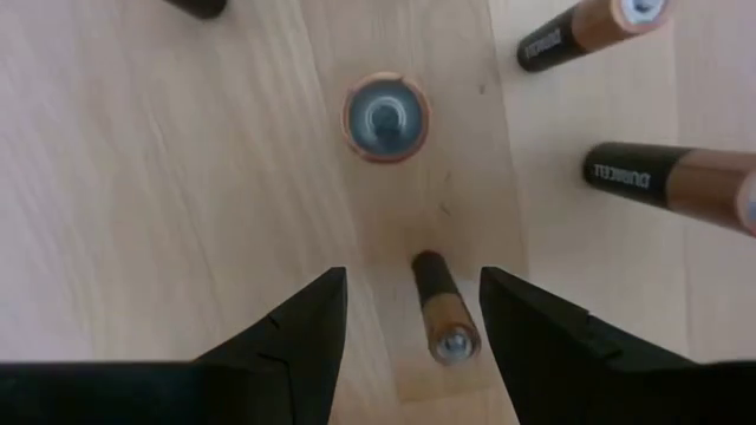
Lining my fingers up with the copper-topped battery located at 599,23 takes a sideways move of 0.026 meters to the right.
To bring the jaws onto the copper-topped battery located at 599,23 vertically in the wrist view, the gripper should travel 0.063 meters up.
